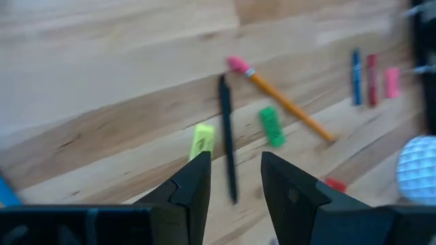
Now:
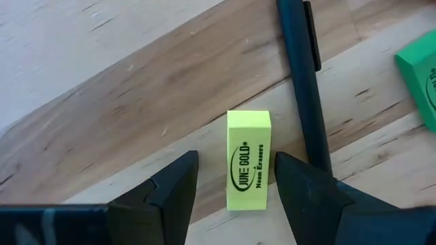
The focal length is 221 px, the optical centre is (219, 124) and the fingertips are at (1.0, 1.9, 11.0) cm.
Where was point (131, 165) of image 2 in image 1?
[140, 146]
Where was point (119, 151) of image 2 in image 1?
[137, 136]
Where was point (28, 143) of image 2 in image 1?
[89, 125]
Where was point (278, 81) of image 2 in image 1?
[216, 115]
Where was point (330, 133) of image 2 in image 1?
[235, 141]
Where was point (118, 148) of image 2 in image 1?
[137, 135]
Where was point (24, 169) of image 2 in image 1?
[82, 138]
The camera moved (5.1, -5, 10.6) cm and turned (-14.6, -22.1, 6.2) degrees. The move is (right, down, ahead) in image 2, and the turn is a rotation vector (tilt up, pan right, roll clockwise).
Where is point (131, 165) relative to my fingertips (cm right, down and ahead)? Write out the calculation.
In image 1: (140, 146)
Lens distortion: small
Without the rotation = (140, 146) rotated by (14.6, 22.1, -6.2) degrees = (228, 93)
Disparity in x = 228 − 131 = 97 px
Pixels from centre = 228 − 219 = 9 px
Depth = (focal length × move right − pixels from centre × move ahead) ÷ disparity = (221 × 5.1 − 9 × 10.6) ÷ 97 = (1127.1 − 95.4) ÷ 97 = 1031.7 ÷ 97 = 10.6 cm
Right of the camera = (x − centre x) × depth ÷ focal length = (131 − 219) × 10.6 ÷ 221 = -4.2 cm
Down from the camera = (y − centre y) × depth ÷ focal length = (165 − 124) × 10.6 ÷ 221 = 2.0 cm
From the fingertips = (right, down, depth) − fingertips = (-4.2, 2.0, 10.6) − (1.0, 1.9, 11.0) = (-5.2, 0.1, -0.4) cm
Is that point where the fingertips would close? no
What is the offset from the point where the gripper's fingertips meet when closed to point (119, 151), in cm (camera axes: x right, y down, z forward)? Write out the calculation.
In image 1: (137, 136)
Lens distortion: small
Without the rotation = (137, 136) rotated by (14.6, 22.1, -6.2) degrees = (224, 83)
Disparity in x = 224 − 119 = 105 px
Pixels from centre = 224 − 219 = 5 px
Depth = (focal length × move right − pixels from centre × move ahead) ÷ disparity = (221 × 5.1 − 5 × 10.6) ÷ 105 = (1127.1 − 53) ÷ 105 = 1074.1 ÷ 105 = 10.2 cm
Right of the camera = (x − centre x) × depth ÷ focal length = (119 − 219) × 10.2 ÷ 221 = -4.6 cm
Down from the camera = (y − centre y) × depth ÷ focal length = (151 − 124) × 10.2 ÷ 221 = 1.2 cm
From the fingertips = (right, down, depth) − fingertips = (-4.6, 1.2, 10.2) − (1.0, 1.9, 11.0) = (-5.6, -0.7, -0.8) cm
Is that point where the fingertips would close? no
